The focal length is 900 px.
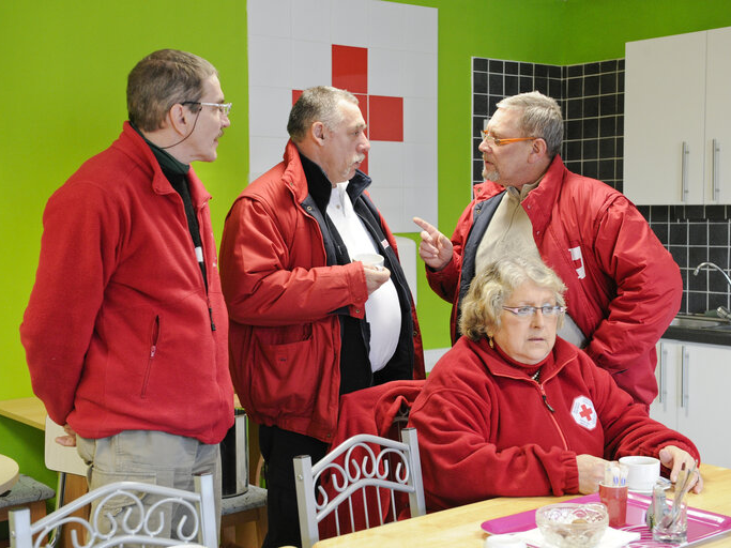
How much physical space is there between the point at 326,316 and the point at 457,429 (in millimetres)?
647

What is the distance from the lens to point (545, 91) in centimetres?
515

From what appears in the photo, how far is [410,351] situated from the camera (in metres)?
2.88

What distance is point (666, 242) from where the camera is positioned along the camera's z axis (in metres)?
4.91

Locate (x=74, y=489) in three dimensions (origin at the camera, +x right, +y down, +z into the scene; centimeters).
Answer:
(-105, 78, 328)

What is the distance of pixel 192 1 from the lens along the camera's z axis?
12.3 ft

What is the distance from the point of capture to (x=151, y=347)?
6.65 ft

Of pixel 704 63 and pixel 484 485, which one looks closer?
pixel 484 485

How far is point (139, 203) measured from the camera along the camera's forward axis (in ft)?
6.66

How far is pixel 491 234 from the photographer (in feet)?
9.63

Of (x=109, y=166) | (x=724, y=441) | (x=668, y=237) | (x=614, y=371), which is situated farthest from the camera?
(x=668, y=237)

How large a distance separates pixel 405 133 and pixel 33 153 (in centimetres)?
185

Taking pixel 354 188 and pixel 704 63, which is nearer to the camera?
pixel 354 188

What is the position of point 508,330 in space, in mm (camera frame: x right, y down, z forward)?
(363, 142, 2281)

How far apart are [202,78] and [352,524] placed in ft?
3.57

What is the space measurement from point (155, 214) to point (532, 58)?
3525mm

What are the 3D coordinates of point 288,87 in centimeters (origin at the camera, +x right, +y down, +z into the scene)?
(-35, -84, 408)

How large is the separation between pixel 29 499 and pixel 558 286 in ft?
6.63

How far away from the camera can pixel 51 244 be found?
196cm

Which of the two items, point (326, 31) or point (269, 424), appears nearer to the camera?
point (269, 424)

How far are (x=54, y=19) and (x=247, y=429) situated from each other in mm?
1700

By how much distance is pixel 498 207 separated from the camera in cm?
299

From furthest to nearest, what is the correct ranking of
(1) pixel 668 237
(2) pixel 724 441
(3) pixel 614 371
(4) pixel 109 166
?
(1) pixel 668 237, (2) pixel 724 441, (3) pixel 614 371, (4) pixel 109 166
